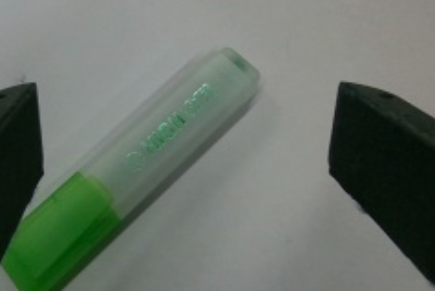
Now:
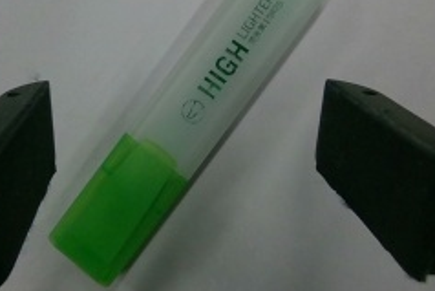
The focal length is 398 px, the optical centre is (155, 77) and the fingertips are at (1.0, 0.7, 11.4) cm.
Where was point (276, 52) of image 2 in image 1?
[208, 127]
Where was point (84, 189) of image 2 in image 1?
[32, 213]
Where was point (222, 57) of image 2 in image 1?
[164, 124]
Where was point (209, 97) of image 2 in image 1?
[149, 153]
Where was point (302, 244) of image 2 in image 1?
out of view
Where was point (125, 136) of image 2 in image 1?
[77, 173]
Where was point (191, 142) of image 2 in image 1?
[129, 185]
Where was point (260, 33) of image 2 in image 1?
[196, 111]
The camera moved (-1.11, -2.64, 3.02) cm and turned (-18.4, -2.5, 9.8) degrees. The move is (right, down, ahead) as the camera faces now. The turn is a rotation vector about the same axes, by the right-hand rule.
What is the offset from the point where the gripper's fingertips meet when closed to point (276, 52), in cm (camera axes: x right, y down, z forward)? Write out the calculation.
In image 1: (208, 127)
Lens distortion: small
Corrected for the turn = (208, 127) rotated by (18.4, 2.5, -9.8) degrees = (224, -13)
Disparity in y = -13 − 52 = -65 px
Pixels from centre = -13 − 77 = -90 px
Depth = (focal length × move down − pixels from centre × move ahead) ÷ disparity = (398 × (-2.64) − (-90) × 3.02) ÷ (-65) = (-1050.72 − (-271.8)) ÷ (-65) = -778.92 ÷ (-65) = 12.0 cm
Right of the camera = (x − centre x) × depth ÷ focal length = (276 − 155) × 12.0 ÷ 398 = 3.6 cm
Down from the camera = (y − centre y) × depth ÷ focal length = (52 − 77) × 12.0 ÷ 398 = -0.8 cm
From the fingertips = (right, down, depth) − fingertips = (3.6, -0.8, 12.0) − (1.0, 0.7, 11.4) = (2.6, -1.5, 0.6) cm
Would the fingertips close on that exact spot? maybe
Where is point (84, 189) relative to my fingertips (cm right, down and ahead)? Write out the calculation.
In image 1: (32, 213)
Lens distortion: small
Corrected for the turn = (32, 213) rotated by (18.4, 2.5, -9.8) degrees = (70, 96)
Disparity in y = 96 − 189 = -93 px
Pixels from centre = 96 − 77 = 19 px
Depth = (focal length × move down − pixels from centre × move ahead) ÷ disparity = (398 × (-2.64) − 19 × 3.02) ÷ (-93) = (-1050.72 − 57.38) ÷ (-93) = -1108.1 ÷ (-93) = 11.9 cm
Right of the camera = (x − centre x) × depth ÷ focal length = (84 − 155) × 11.9 ÷ 398 = -2.1 cm
Down from the camera = (y − centre y) × depth ÷ focal length = (189 − 77) × 11.9 ÷ 398 = 3.3 cm
From the fingertips = (right, down, depth) − fingertips = (-2.1, 3.3, 11.9) − (1.0, 0.7, 11.4) = (-3.1, 2.6, 0.5) cm
Would the fingertips close on that exact spot? no
